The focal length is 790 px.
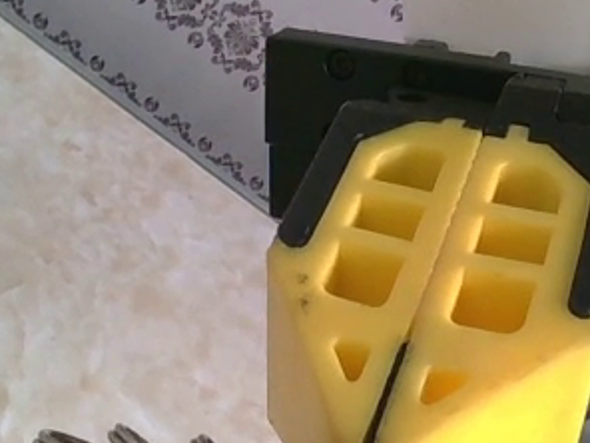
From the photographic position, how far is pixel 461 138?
0.434 ft

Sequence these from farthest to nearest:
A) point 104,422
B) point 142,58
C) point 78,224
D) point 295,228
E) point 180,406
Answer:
point 142,58
point 78,224
point 180,406
point 104,422
point 295,228

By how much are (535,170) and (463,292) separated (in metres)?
0.027

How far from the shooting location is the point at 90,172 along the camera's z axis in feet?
1.850

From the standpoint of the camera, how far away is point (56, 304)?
1.536 ft

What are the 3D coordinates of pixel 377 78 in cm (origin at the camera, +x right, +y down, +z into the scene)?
(1.7, -2.8, 15.7)

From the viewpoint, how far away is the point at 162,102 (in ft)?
2.400

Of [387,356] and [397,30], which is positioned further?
[397,30]

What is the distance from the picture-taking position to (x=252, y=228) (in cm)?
63.4

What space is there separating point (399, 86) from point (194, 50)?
22.34 inches

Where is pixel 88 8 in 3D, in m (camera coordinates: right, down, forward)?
(-0.179, -0.184, 0.701)

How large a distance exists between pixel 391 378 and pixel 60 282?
407 mm

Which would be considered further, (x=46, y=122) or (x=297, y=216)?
(x=46, y=122)

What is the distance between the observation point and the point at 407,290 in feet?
0.365

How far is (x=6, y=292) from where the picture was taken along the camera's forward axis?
1.484ft

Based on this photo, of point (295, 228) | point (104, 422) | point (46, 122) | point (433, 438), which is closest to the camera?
point (433, 438)

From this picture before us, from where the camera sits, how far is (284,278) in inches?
4.54

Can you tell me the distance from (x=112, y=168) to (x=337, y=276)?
0.484 metres

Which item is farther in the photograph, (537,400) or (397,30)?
(397,30)

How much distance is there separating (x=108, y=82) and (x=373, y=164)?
64.0 cm

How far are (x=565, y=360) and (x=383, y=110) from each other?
58 mm

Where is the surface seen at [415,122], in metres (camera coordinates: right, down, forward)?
(0.021, -0.017, 0.138)

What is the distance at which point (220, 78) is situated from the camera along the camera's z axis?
70.6 cm
